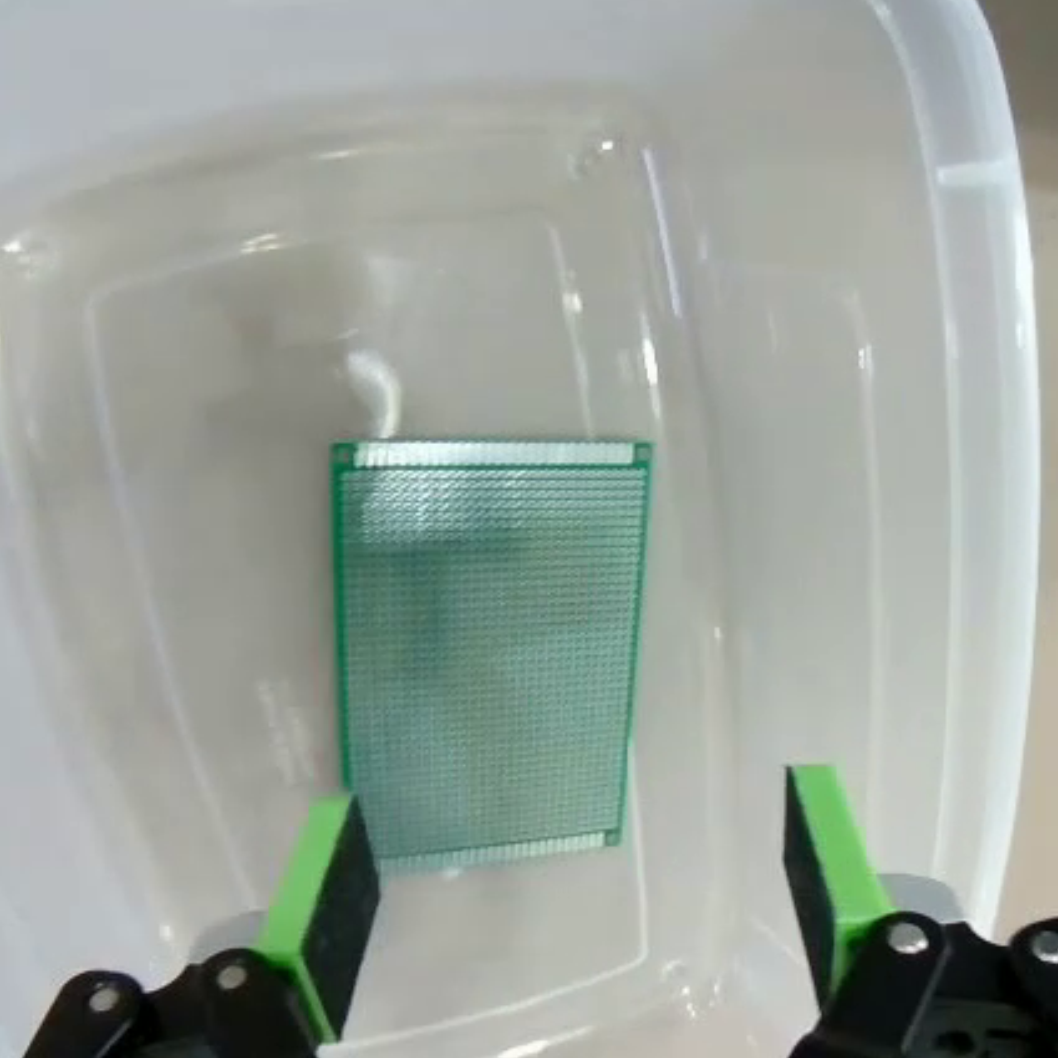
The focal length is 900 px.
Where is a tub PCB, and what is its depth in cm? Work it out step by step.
Location: (491, 646)
Opposite edges: (337, 655), (638, 655)
Size in pixels = 638 - 337 = 301 px
Real size ≈ 8.1 cm
Depth = focal length × real size / size in pixels = 900 × 8.1 / 301 = 24.2 cm
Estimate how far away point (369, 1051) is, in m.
0.26
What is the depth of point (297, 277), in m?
0.20
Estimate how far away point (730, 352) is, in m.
0.23
